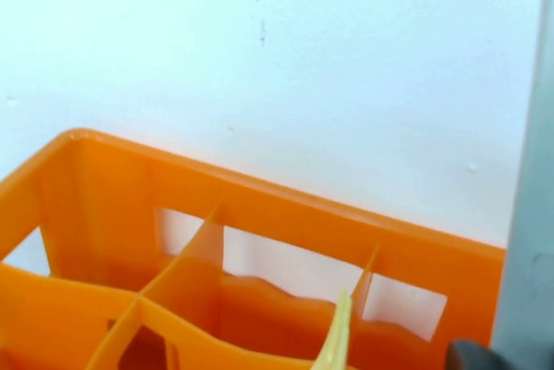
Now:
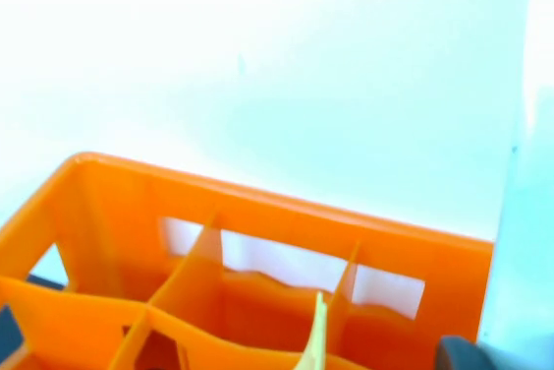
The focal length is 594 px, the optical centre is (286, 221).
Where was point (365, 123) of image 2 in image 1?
[396, 112]
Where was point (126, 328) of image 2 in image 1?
[111, 321]
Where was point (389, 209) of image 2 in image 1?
[413, 212]
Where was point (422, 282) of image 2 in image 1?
[444, 298]
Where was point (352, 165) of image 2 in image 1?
[376, 160]
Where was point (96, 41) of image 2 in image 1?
[105, 7]
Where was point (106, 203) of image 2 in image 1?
[100, 188]
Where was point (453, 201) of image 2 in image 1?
[486, 206]
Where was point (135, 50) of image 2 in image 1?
[147, 18]
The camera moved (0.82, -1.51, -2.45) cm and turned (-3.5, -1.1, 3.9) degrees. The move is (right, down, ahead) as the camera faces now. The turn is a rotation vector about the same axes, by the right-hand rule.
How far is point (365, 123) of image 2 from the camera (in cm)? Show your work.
In image 1: (396, 112)
Lens distortion: small
With the camera's turn undone = (396, 112) rotated by (3.5, 1.1, -3.9) degrees = (400, 66)
Shift in y = 66 - 123 = -57 px
Pixels from centre = 66 - 221 = -155 px
Depth = (focal length · move down - pixels from centre · move ahead) / shift = (594 · (-1.51) - (-155) · (-2.45)) / (-57) = (-896.94 - 379.75) / (-57) = -1276.69 / (-57) = 22.4 cm
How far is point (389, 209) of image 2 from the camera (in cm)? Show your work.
In image 1: (413, 212)
Lens distortion: small
With the camera's turn undone = (413, 212) rotated by (3.5, 1.1, -3.9) degrees = (423, 166)
Shift in y = 166 - 209 = -43 px
Pixels from centre = 166 - 221 = -55 px
Depth = (focal length · move down - pixels from centre · move ahead) / shift = (594 · (-1.51) - (-55) · (-2.45)) / (-43) = (-896.94 - 134.75) / (-43) = -1031.69 / (-43) = 24.0 cm
